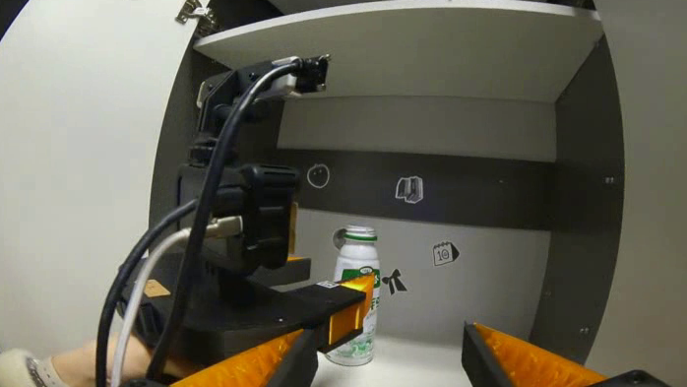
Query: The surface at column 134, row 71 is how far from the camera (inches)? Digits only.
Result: 11.0
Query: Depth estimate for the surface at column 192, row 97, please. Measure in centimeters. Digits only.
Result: 38.5
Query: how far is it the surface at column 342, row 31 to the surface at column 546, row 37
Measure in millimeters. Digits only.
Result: 225
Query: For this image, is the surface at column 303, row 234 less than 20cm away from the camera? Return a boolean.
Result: False
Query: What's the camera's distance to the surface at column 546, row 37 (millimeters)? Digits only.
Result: 237
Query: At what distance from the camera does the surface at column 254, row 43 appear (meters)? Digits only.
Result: 0.355
